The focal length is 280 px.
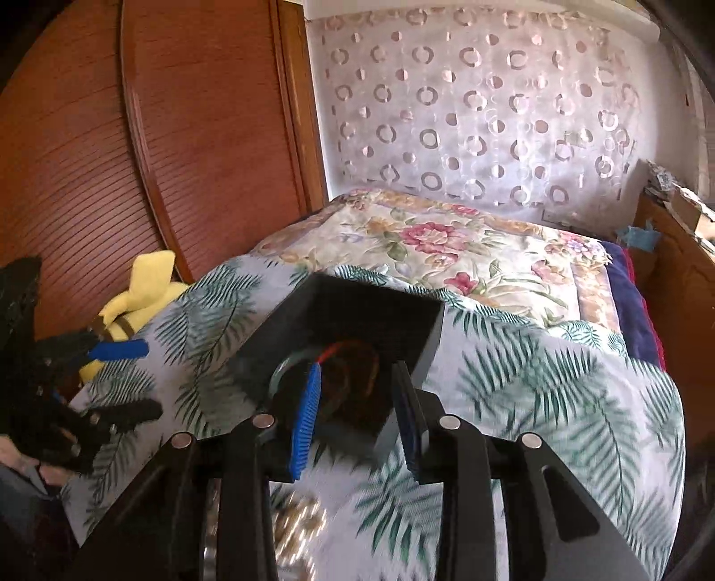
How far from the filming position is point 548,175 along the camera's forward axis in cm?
134.8

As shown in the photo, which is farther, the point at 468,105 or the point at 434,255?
the point at 468,105

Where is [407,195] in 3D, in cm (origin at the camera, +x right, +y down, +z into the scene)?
(25.9, -53.5, 131.0)

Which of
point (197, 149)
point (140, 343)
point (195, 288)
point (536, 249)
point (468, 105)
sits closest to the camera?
point (140, 343)

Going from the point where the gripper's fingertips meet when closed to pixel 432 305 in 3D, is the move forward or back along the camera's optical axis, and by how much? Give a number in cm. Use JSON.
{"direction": "forward", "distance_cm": 8.1}

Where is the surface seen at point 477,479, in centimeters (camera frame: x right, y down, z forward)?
(2.9, 4.3, 5.2)

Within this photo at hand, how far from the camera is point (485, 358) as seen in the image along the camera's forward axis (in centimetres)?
22.5

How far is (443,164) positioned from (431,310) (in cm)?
185.9

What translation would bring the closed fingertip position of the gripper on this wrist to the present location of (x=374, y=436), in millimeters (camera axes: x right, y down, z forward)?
(9, 35, 4)

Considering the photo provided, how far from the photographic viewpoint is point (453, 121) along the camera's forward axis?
146.2cm

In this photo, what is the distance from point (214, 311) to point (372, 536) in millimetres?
311

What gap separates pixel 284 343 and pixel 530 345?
23.3cm

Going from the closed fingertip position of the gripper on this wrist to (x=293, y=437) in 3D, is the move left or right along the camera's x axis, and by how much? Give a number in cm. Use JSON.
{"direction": "left", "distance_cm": 2.0}

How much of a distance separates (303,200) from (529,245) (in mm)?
1058

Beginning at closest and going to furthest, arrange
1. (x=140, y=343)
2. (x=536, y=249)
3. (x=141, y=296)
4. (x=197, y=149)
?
(x=140, y=343) < (x=141, y=296) < (x=197, y=149) < (x=536, y=249)

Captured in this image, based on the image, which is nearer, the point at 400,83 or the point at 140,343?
the point at 140,343

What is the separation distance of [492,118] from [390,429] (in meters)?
1.916

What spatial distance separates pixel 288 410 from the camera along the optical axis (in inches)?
3.21

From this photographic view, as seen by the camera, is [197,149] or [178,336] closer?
[178,336]

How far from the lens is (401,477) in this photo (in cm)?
15.9

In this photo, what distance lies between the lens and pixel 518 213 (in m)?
1.627

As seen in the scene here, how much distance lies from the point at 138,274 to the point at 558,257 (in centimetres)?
130.6

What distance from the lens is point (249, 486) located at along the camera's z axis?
50mm

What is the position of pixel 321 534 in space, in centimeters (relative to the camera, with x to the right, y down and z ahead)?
(-2.3, 15.3, 13.1)

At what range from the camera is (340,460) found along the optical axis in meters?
0.174

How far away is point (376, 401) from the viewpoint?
198mm

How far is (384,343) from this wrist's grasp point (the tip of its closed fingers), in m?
0.115
